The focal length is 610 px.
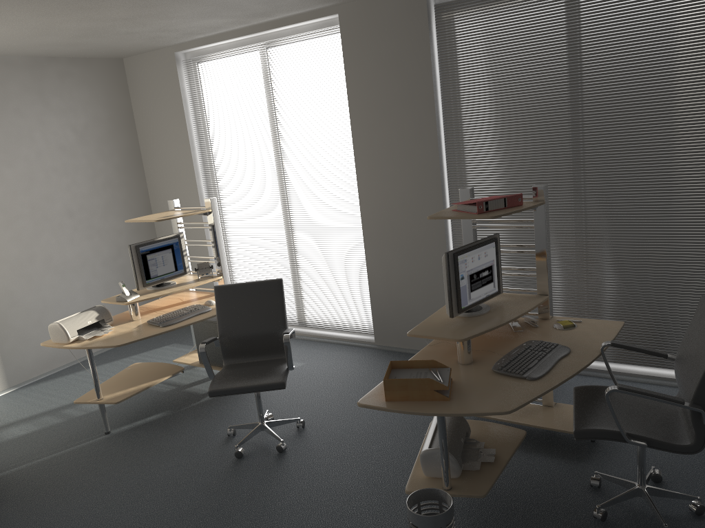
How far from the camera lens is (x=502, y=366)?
3.12m

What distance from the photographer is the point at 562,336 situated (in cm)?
349

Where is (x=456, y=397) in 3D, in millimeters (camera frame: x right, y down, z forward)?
(492, 636, 2899)

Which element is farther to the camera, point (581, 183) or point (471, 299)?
point (581, 183)

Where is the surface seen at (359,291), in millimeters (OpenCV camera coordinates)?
(68, 261, 5705)

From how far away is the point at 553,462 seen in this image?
3.56 m

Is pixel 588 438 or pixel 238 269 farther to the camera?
pixel 238 269

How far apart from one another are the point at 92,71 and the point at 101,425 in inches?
144

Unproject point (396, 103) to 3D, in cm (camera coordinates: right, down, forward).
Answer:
(35, -130, 492)

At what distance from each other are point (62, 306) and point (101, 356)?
65cm

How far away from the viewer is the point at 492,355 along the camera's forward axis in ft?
11.0

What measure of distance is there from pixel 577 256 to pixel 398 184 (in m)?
1.53

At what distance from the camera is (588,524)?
119 inches

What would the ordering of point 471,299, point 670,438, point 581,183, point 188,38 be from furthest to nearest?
point 188,38 → point 581,183 → point 471,299 → point 670,438

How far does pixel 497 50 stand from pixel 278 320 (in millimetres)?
2517

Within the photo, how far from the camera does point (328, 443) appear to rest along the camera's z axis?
407 centimetres

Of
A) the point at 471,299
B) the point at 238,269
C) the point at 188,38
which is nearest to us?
the point at 471,299

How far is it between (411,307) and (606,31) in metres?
2.60

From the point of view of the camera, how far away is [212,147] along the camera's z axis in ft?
20.5

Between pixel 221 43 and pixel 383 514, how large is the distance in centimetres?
458

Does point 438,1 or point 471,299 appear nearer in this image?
point 471,299

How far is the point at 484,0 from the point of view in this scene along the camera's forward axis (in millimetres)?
4413

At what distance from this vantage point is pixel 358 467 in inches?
147
